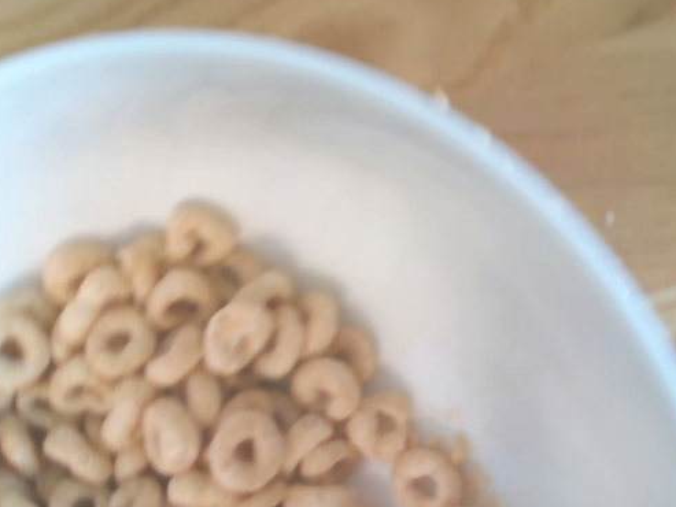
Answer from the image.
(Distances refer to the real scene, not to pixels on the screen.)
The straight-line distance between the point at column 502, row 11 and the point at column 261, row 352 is 8 centimeters.
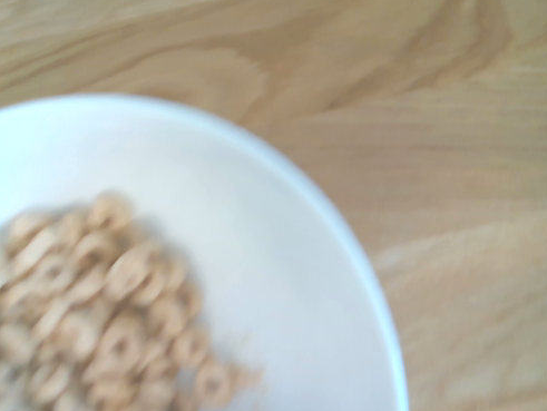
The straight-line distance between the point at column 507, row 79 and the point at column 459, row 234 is 6 centimeters.
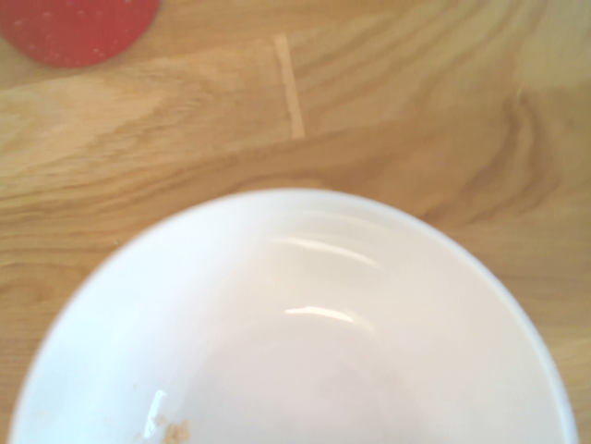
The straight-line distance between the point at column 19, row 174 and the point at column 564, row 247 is 22 centimeters.
